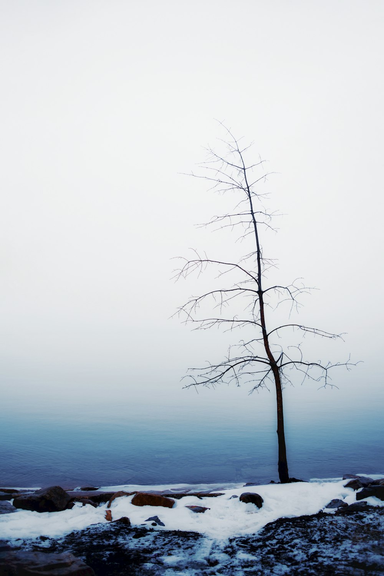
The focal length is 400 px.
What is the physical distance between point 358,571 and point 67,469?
13.9 metres

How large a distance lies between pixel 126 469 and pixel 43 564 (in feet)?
40.7

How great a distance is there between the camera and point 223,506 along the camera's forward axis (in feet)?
23.2

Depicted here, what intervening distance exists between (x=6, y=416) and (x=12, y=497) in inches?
856

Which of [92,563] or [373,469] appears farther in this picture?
[373,469]

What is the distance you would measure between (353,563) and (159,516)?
10.2 ft

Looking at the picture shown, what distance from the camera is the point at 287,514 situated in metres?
6.53

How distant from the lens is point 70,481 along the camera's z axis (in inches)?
564

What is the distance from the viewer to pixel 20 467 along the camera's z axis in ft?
51.6

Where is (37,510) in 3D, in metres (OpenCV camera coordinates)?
(-2.64, 3.80, 6.82)

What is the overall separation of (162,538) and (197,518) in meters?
0.97

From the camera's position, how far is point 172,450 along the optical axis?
19281mm

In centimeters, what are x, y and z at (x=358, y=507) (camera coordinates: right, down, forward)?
(268, 355, 646)

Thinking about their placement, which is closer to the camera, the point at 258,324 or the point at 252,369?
the point at 258,324

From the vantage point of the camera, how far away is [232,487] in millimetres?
12828

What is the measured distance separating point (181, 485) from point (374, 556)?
9.71 metres

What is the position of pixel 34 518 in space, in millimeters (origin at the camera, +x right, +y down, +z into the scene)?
(-2520, 3702, 6402)

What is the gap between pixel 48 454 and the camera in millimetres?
18188

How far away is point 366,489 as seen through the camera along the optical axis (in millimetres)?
7016

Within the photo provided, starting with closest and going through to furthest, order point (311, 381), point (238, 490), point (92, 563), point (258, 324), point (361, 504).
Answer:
point (92, 563) < point (361, 504) < point (238, 490) < point (258, 324) < point (311, 381)

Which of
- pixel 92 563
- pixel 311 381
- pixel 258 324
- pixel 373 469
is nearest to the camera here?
pixel 92 563

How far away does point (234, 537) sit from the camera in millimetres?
5797

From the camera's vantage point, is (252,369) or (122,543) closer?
(122,543)
